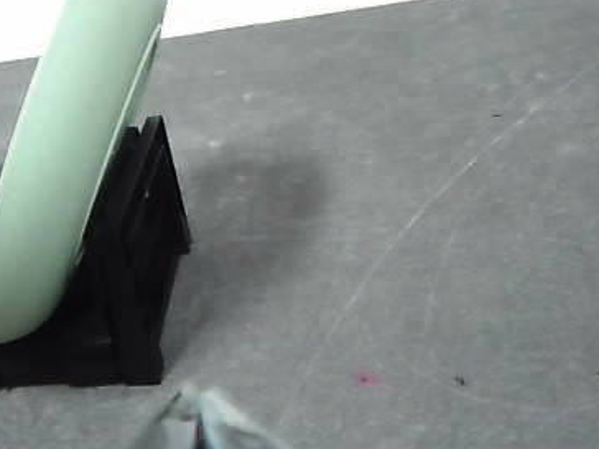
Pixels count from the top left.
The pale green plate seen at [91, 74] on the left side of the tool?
yes
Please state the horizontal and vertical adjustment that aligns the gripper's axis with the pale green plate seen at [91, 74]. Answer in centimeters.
left: 3.6 cm, up: 4.3 cm
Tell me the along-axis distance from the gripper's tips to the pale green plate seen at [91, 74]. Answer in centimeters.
about 13.7 cm
